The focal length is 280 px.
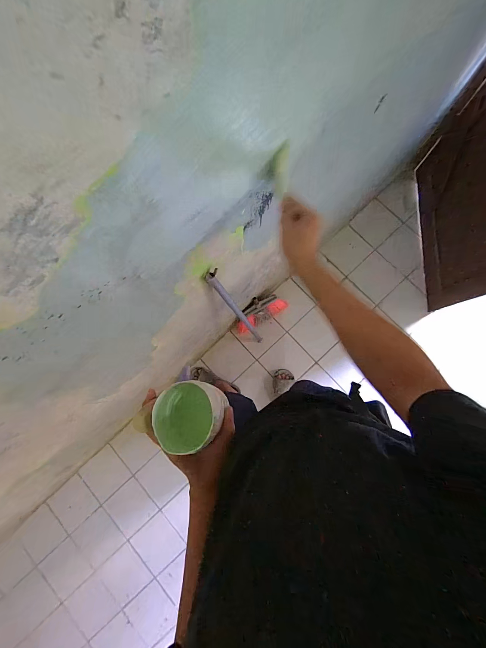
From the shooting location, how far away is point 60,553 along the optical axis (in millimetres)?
1382

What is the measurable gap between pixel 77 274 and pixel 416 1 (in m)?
1.256

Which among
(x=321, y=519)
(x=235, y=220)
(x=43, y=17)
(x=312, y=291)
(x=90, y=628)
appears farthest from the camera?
(x=90, y=628)

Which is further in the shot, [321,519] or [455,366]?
[455,366]

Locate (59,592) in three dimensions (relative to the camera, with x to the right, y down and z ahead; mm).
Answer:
(-912, 1330, 1376)

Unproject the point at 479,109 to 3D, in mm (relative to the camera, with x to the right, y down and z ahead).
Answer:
(920, -832, 1078)

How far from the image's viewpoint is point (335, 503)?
0.374 meters

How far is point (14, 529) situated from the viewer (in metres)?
1.360

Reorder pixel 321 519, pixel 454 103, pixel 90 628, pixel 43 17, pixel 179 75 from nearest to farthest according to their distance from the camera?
pixel 43 17 → pixel 179 75 → pixel 321 519 → pixel 454 103 → pixel 90 628

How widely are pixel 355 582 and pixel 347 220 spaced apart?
4.837 feet

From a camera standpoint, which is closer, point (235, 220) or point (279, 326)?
point (235, 220)

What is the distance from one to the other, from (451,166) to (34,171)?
1.593 m

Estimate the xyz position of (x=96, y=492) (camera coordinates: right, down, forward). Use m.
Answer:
(-0.720, 0.830, 1.364)

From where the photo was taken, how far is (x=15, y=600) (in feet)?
4.454

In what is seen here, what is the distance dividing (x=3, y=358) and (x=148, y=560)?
147.0 centimetres

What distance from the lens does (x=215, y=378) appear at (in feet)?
4.653

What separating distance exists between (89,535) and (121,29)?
1858 mm

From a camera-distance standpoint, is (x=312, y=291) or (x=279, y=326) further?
(x=279, y=326)

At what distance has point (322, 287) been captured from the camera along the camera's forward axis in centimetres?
48.1

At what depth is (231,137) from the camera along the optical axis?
390 mm

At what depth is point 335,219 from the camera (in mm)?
1445

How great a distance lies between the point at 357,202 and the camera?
1.395 m

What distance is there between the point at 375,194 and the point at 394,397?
132.6cm
